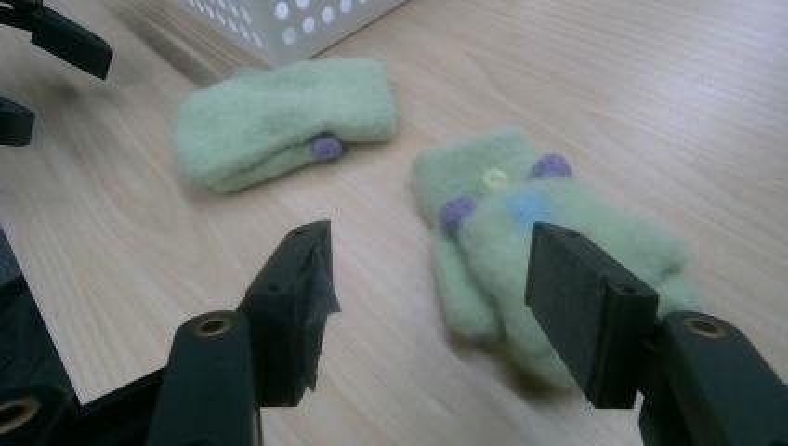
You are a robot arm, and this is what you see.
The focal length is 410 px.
Q1. Tell me the x, y and z of the green mitten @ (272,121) as seen from the camera, in centimeters, with x right, y down, z forward.
A1. (-5.9, -4.9, 19.7)

